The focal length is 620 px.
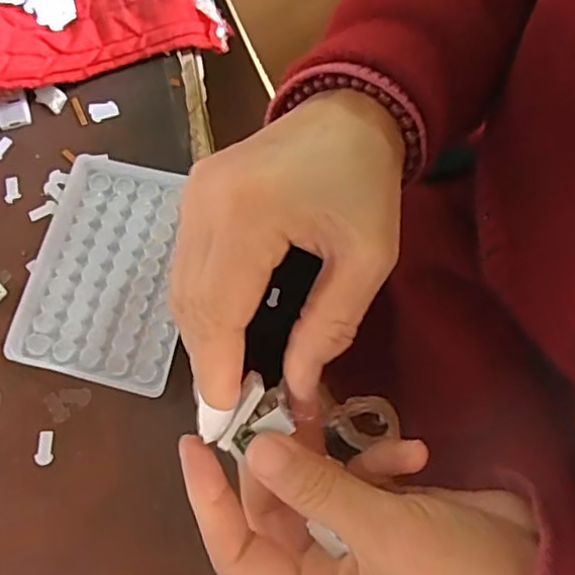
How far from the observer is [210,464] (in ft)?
0.747

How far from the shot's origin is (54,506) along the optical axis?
0.324 m

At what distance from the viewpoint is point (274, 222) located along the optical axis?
7.83 inches

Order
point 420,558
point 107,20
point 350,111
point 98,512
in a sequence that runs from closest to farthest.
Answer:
point 420,558, point 350,111, point 98,512, point 107,20

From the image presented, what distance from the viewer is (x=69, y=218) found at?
0.369 m

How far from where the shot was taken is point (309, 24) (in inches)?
34.34

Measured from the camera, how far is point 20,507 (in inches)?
12.72

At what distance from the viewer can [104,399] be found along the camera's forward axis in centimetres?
33.7

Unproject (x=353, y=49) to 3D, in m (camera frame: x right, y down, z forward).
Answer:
(0.026, -0.093, 0.241)

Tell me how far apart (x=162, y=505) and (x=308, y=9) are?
73.3 centimetres

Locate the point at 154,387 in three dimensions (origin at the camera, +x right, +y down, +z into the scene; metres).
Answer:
(-0.073, 0.054, 0.336)

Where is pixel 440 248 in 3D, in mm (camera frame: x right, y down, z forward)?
(93, -24, 379)

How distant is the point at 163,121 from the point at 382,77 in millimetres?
198

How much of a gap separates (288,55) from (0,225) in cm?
62.0

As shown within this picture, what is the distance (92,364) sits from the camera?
1.124 feet

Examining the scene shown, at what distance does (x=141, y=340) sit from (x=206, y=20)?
21.9 cm

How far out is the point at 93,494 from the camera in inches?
12.79

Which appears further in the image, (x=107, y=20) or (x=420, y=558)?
(x=107, y=20)

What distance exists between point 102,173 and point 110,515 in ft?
0.652

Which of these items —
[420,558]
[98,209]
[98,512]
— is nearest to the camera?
[420,558]

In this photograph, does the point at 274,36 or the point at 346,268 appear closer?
the point at 346,268

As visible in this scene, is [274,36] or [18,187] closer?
[18,187]

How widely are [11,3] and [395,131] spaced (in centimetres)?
32.0
